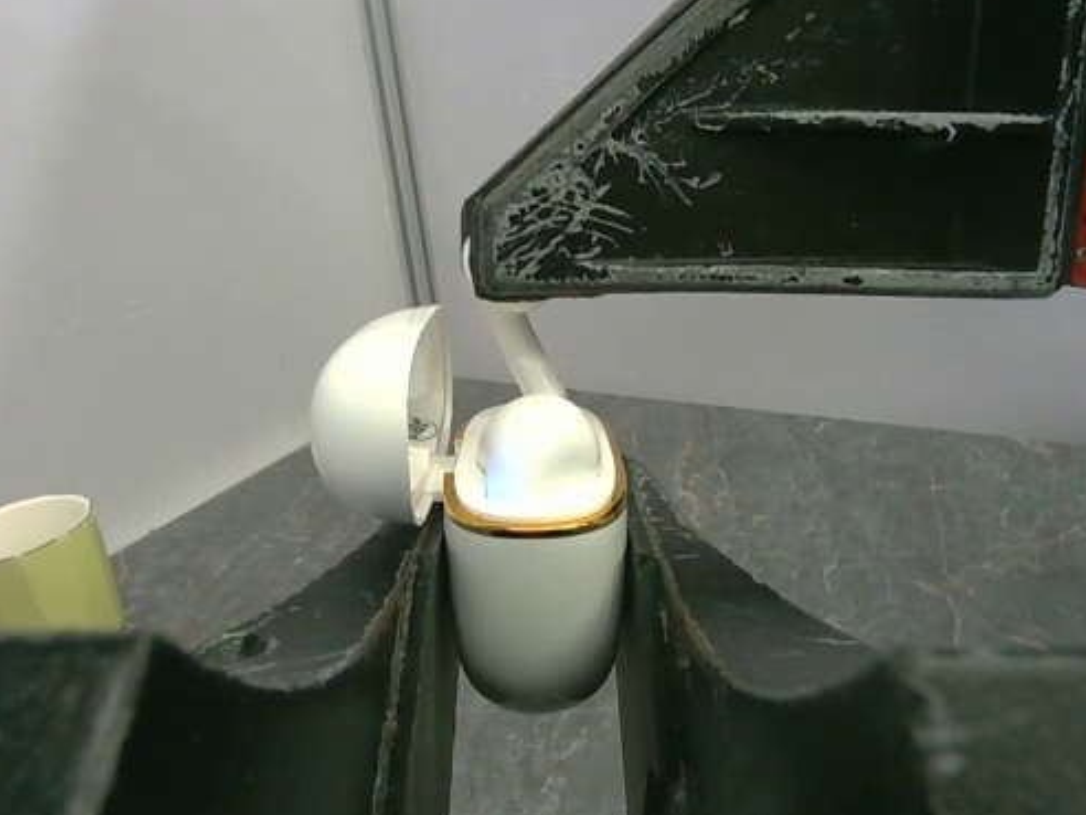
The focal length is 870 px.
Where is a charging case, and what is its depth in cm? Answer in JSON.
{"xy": [533, 482], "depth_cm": 10.3}
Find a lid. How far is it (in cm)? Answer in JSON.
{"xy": [380, 405], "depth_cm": 10.3}
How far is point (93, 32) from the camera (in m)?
0.688
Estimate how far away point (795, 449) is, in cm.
75.0
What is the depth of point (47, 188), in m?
0.671
